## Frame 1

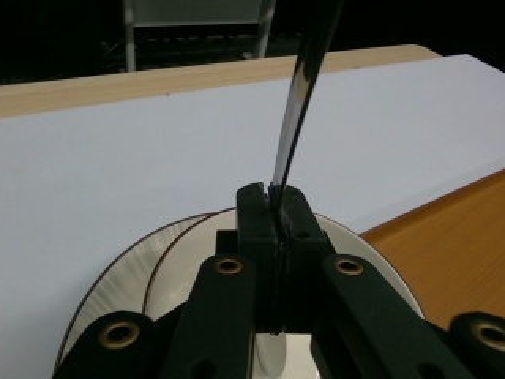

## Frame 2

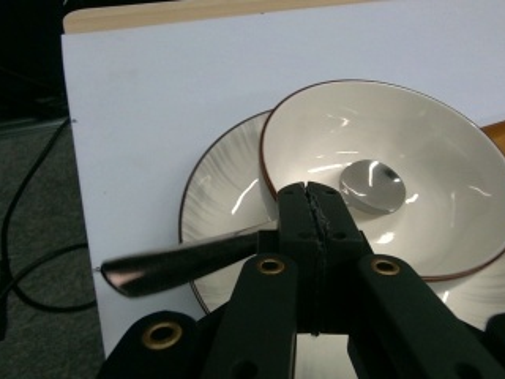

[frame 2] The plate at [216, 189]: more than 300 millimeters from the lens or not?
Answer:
No.
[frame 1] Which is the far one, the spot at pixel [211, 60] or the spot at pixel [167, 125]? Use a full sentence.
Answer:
Of the spot at pixel [211, 60] and the spot at pixel [167, 125], the one farther from the camera is the spot at pixel [211, 60].
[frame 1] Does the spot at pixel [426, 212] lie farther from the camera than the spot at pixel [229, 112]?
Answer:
No.
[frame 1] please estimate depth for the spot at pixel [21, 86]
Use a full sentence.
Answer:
Relative to the camera, the spot at pixel [21, 86] sits at a depth of 372 millimeters.
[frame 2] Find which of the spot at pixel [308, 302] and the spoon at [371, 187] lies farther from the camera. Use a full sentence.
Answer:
Of the spot at pixel [308, 302] and the spoon at [371, 187], the one sitting further away is the spoon at [371, 187].
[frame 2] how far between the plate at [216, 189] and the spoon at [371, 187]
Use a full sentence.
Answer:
A string stretched from the plate at [216, 189] to the spoon at [371, 187] would measure 86 millimeters.
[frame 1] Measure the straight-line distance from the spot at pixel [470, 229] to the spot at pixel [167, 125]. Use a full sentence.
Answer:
A straight line from the spot at pixel [470, 229] to the spot at pixel [167, 125] would be 292 millimeters long.
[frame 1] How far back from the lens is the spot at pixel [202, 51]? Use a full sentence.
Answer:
The spot at pixel [202, 51] appears at a camera distance of 1951 millimeters.
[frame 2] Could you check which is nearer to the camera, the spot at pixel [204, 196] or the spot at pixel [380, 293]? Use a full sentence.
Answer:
Of the spot at pixel [204, 196] and the spot at pixel [380, 293], nearest the camera position is the spot at pixel [380, 293].
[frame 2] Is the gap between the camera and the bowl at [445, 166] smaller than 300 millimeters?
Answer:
Yes.
